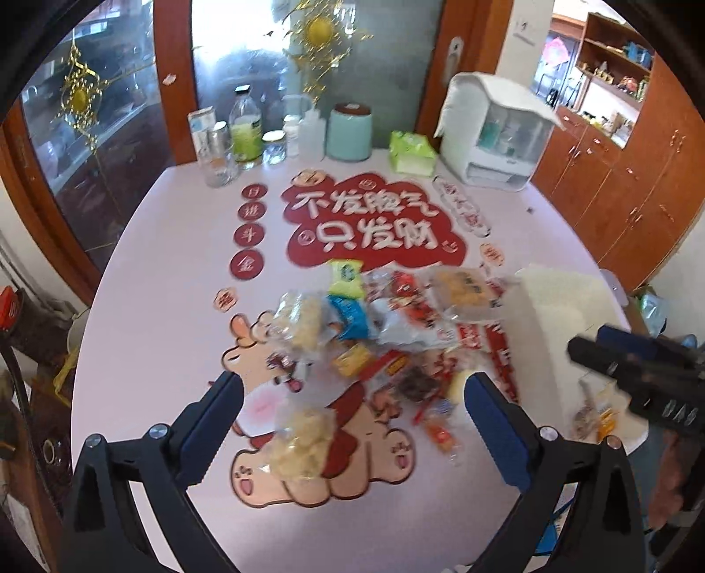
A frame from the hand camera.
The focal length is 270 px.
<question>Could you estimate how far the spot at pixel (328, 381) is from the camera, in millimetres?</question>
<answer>Maybe 303 millimetres.</answer>
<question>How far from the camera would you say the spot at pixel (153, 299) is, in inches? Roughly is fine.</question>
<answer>I'd estimate 13 inches.</answer>
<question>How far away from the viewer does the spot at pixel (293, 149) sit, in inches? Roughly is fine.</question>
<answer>It's about 22 inches away.</answer>
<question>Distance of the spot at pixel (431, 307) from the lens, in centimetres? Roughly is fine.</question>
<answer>The camera is 32 centimetres from the spot at pixel (431, 307).</answer>
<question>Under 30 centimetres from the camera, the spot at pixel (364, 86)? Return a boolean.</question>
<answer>False</answer>
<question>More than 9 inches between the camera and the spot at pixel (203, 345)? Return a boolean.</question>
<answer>True</answer>
